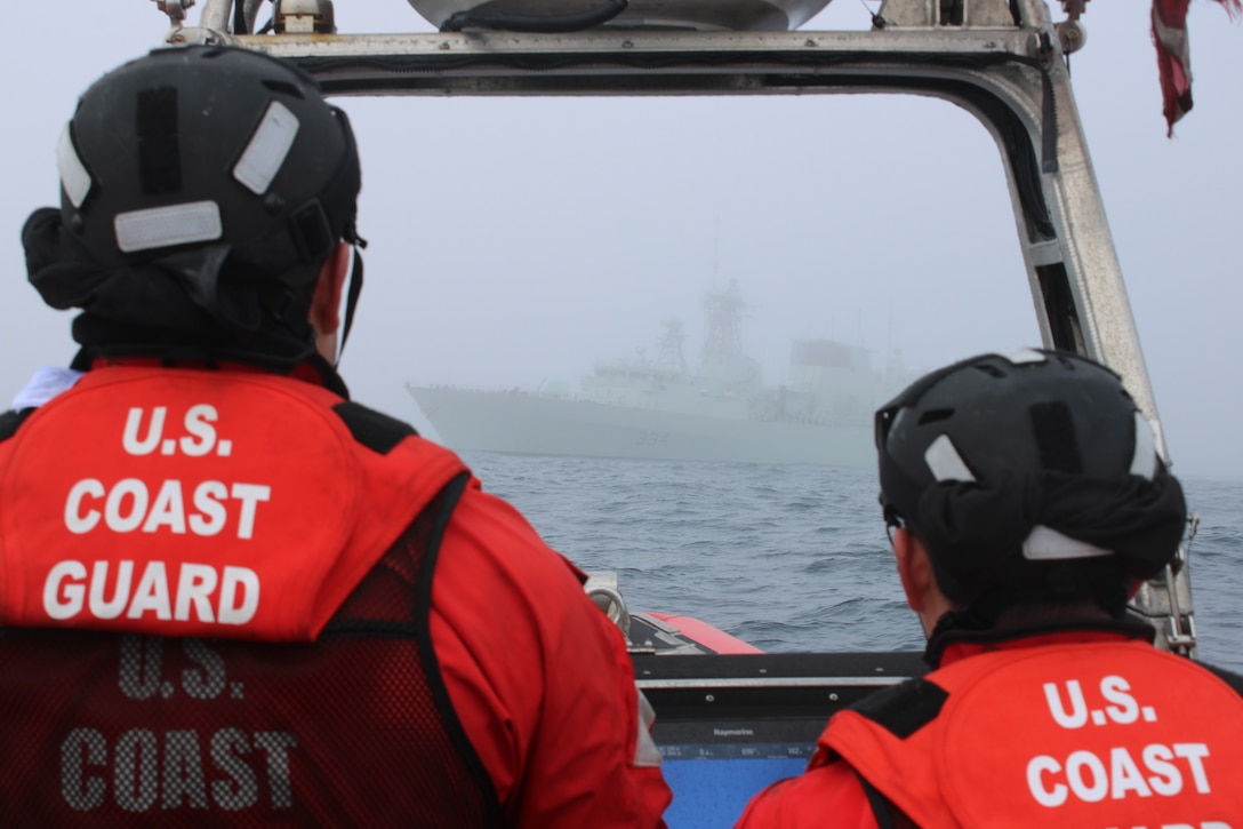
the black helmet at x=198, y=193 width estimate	23 cm
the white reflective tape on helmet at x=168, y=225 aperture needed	3 cm
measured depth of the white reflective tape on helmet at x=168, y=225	140 cm
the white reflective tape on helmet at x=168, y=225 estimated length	8 cm
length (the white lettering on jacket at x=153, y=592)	16 cm
